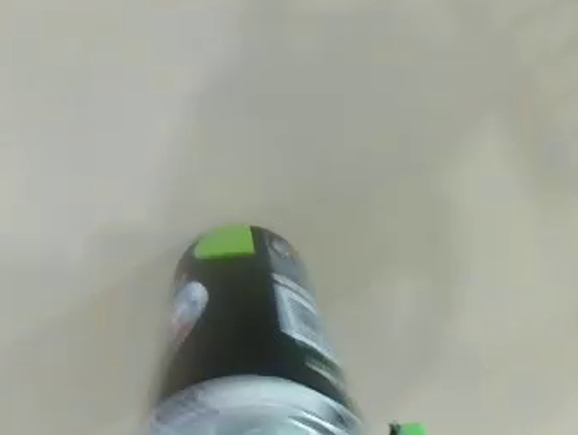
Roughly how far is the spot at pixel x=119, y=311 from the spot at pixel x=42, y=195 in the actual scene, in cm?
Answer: about 6.1 cm
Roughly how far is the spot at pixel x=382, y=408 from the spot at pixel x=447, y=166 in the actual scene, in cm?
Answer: about 11.9 cm
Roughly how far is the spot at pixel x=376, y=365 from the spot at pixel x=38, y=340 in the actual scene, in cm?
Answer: about 15.6 cm
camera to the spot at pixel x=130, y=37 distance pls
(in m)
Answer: about 0.233 m
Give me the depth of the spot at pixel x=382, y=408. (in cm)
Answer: about 28.8 cm
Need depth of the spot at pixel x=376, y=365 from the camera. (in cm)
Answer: about 28.2 cm
